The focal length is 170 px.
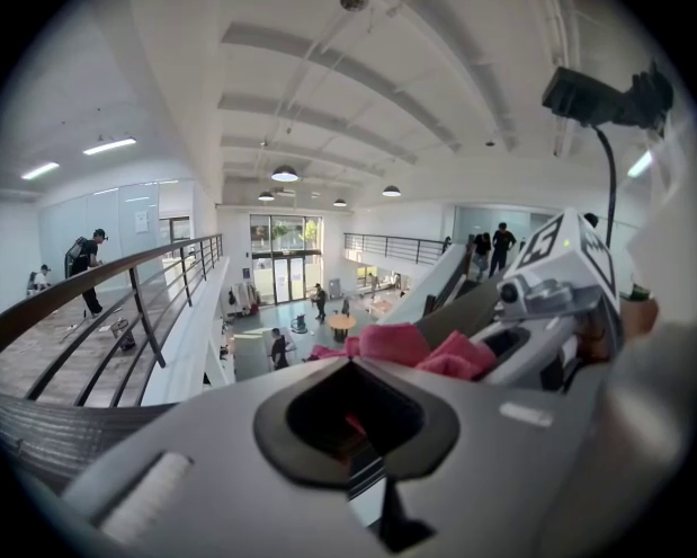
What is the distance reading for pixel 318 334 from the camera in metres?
5.916

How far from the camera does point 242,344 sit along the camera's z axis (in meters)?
4.917

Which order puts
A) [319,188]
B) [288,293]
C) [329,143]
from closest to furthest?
[329,143] < [319,188] < [288,293]

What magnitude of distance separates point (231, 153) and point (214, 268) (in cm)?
338.1

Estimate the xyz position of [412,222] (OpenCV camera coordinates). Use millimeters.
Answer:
(2248, -1964, 5548)

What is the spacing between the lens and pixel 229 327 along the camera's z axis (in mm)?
5647

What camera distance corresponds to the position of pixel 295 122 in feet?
8.784

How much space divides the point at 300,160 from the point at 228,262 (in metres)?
4.255

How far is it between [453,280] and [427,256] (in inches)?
69.13

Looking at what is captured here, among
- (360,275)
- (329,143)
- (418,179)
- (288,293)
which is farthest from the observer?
(360,275)

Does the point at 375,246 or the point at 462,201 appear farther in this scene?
the point at 375,246

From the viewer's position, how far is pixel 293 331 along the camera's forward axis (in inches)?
232.02

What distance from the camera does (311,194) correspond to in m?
5.663

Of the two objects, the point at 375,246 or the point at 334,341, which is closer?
the point at 334,341

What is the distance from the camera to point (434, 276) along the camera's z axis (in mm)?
3281

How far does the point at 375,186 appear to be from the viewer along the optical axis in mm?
6315

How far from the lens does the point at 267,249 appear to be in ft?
22.612

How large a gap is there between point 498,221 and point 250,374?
885.0cm

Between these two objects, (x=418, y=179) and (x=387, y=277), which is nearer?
(x=418, y=179)

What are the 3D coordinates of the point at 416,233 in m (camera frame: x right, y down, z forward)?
(2.326, -1.544, 5.494)

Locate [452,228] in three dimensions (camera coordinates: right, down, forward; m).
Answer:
(3.686, -1.785, 5.350)

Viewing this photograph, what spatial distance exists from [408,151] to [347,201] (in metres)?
3.823

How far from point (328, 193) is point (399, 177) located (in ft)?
10.040
